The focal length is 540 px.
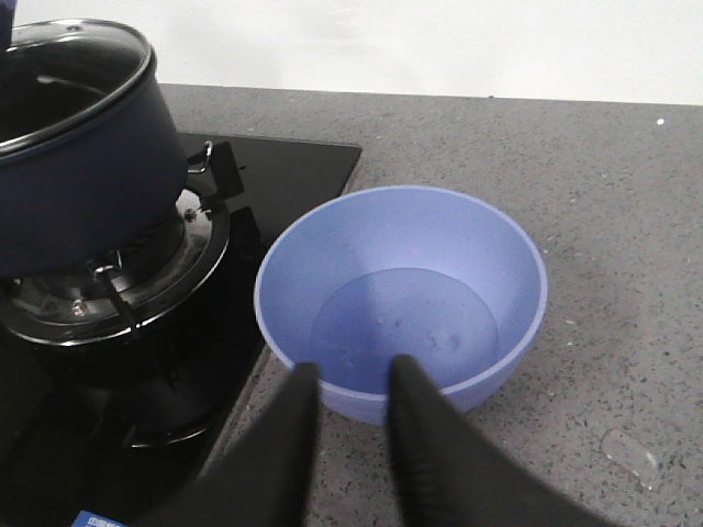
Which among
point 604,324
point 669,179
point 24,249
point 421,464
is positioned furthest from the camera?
point 669,179

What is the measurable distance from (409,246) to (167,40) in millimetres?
419

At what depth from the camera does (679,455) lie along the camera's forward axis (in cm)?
26.5

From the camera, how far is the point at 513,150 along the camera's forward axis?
1.505 feet

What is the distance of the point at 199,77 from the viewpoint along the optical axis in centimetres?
61.9

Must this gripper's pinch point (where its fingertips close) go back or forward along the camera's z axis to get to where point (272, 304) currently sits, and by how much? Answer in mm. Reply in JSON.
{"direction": "forward", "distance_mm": 170}

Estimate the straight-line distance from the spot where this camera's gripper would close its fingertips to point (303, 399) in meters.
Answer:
0.026

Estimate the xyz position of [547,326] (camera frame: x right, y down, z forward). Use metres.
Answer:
(0.116, 0.045, 0.328)

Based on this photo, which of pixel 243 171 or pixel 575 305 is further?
pixel 243 171

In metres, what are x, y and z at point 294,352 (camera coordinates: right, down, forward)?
(-0.033, 0.054, 0.289)

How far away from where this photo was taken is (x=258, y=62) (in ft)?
1.918

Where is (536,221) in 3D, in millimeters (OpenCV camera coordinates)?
(132, -23, 395)

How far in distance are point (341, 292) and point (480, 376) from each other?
0.425 ft

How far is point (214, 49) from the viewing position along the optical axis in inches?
23.18

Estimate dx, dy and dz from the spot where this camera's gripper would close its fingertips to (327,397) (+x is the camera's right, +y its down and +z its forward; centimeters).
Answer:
(-1.3, 3.4, 12.6)

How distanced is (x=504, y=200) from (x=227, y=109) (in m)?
0.310

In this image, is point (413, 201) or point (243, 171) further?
point (243, 171)

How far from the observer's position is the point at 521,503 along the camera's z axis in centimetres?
6.4

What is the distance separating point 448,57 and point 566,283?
0.911ft

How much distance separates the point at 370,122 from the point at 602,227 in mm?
235

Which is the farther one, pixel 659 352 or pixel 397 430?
pixel 659 352

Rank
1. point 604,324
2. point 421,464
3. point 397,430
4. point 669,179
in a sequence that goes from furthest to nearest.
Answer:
point 669,179, point 604,324, point 397,430, point 421,464

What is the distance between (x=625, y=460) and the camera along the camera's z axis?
266 millimetres

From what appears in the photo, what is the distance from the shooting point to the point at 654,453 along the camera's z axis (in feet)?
0.875

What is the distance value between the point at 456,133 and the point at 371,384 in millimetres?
271

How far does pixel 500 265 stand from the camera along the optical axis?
30.3 centimetres

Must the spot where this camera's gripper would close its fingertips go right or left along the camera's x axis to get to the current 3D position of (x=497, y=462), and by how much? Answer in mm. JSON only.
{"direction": "right", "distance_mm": 19}
